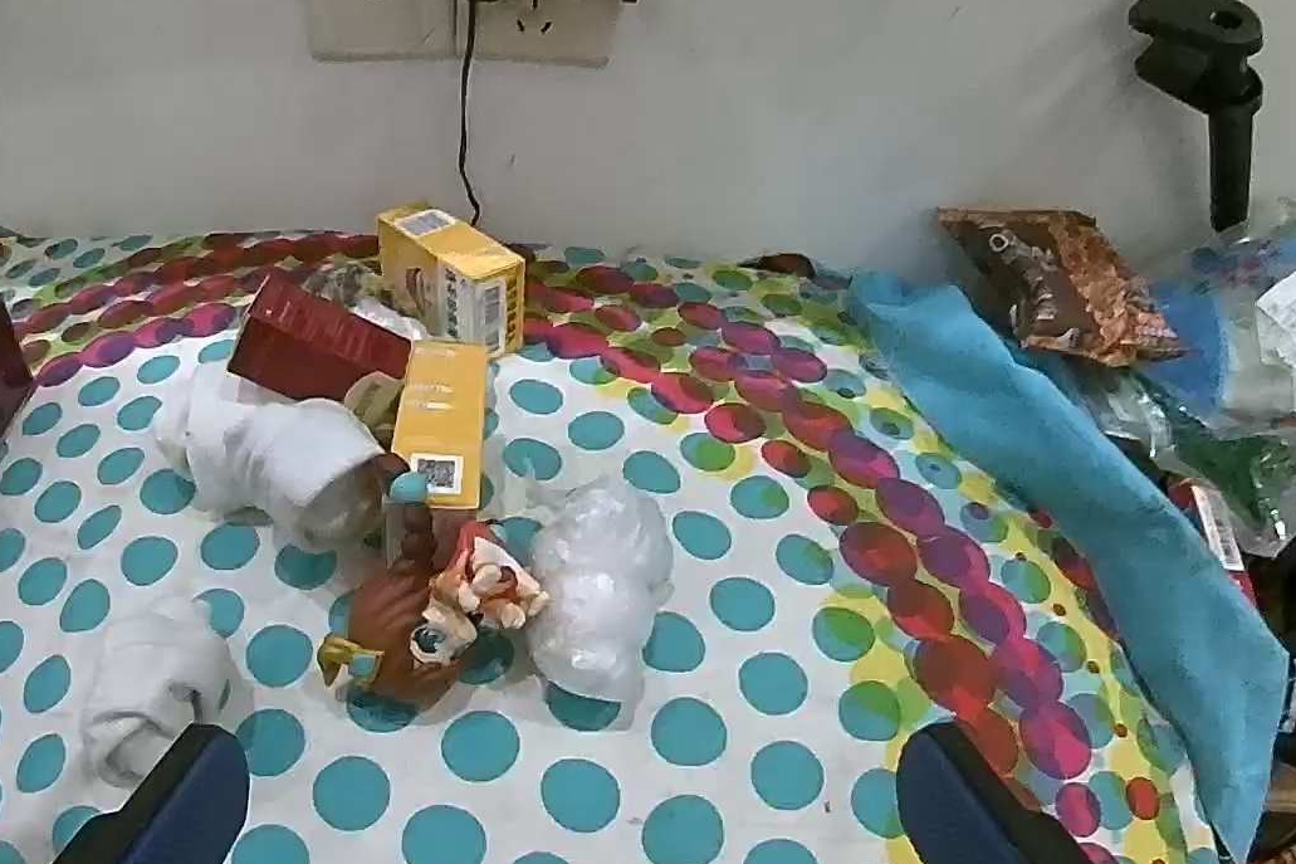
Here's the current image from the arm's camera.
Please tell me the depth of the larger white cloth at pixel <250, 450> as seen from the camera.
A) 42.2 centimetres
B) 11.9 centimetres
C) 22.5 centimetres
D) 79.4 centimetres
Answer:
C
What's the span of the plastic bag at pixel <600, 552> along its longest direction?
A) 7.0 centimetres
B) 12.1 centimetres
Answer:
A
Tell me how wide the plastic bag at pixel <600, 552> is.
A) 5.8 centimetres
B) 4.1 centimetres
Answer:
B
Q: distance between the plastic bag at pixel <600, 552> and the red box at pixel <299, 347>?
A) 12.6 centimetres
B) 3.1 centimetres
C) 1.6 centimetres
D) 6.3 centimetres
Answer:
A
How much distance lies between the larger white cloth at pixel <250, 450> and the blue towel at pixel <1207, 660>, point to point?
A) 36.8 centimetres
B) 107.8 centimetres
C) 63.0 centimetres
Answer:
A
